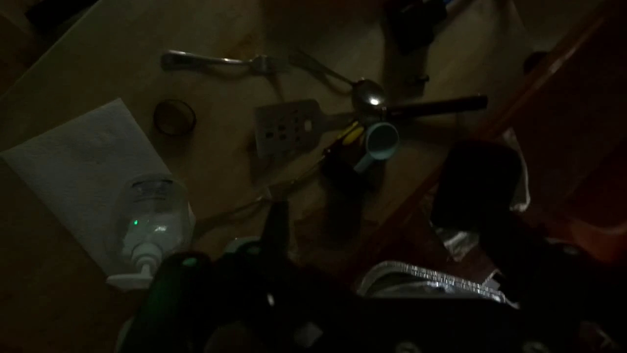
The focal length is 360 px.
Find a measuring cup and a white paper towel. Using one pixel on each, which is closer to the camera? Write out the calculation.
Measuring cup: pixel (382, 134), depth ≈ 68.0 cm
White paper towel: pixel (75, 163), depth ≈ 54.5 cm
Comparison: 54.5 < 68.0
Closer: white paper towel
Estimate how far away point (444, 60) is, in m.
0.715
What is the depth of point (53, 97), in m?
0.510
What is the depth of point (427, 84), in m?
0.718
